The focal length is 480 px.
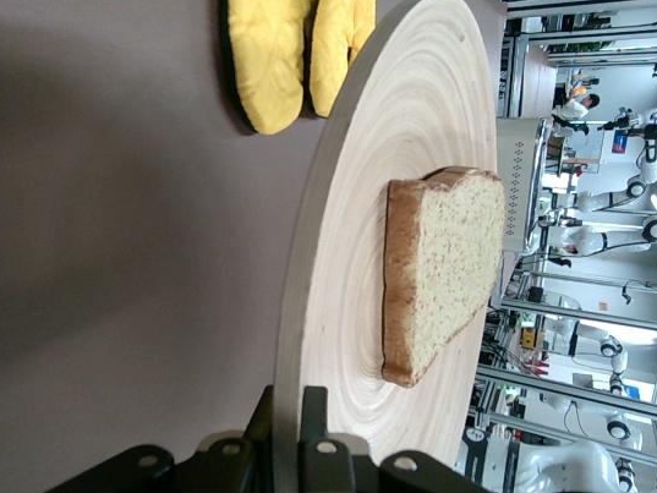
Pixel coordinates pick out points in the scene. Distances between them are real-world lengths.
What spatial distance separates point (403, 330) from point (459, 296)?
0.063m

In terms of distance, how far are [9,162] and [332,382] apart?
0.592ft

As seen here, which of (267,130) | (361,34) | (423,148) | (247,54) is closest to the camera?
(423,148)

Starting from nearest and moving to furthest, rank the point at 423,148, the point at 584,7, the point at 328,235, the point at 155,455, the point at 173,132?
the point at 155,455 < the point at 328,235 < the point at 423,148 < the point at 173,132 < the point at 584,7

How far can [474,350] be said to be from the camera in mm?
363

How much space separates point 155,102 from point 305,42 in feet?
0.572

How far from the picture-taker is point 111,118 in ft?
0.866

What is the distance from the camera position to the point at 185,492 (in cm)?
9.3

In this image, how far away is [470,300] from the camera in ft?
1.028

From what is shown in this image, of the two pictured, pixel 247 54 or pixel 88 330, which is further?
pixel 247 54

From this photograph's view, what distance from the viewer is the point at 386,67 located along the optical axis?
0.182 m

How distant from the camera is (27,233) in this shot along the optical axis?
9.01 inches

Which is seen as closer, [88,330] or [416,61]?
[416,61]

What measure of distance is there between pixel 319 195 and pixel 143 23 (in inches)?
8.36

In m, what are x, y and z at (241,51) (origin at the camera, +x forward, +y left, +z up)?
(0.333, 0.061, 0.137)

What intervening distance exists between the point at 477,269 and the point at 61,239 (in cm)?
24.9

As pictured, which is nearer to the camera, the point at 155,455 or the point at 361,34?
the point at 155,455

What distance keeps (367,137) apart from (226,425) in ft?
0.974

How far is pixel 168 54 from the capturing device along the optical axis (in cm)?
29.5

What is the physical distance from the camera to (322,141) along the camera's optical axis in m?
0.139

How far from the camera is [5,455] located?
0.231 metres

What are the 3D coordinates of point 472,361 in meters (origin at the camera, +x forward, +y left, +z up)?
(0.362, -0.110, -0.088)

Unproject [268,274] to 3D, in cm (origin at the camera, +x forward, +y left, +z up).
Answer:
(42.8, 5.4, -2.6)
